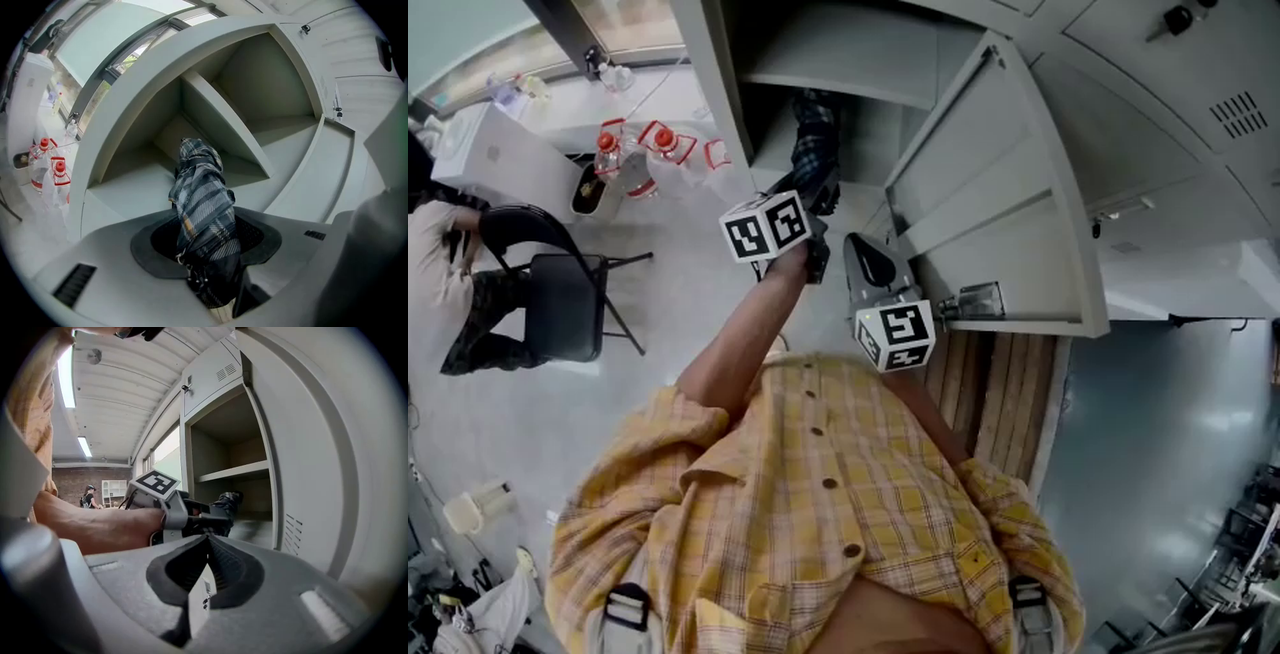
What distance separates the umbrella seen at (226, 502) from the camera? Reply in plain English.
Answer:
Close to 9.6 inches.
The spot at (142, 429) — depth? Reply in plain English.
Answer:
Roughly 86.3 inches from the viewpoint.
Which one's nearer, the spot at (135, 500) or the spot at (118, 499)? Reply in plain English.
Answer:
That would be the spot at (135, 500).
